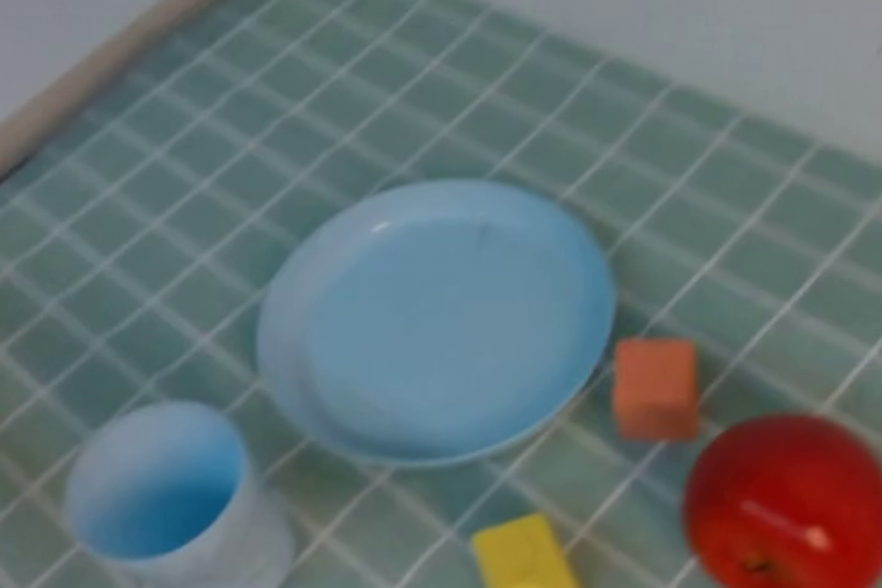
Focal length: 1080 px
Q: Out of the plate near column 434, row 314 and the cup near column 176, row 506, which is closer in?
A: cup
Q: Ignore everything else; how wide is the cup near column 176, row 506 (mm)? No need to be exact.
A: 101
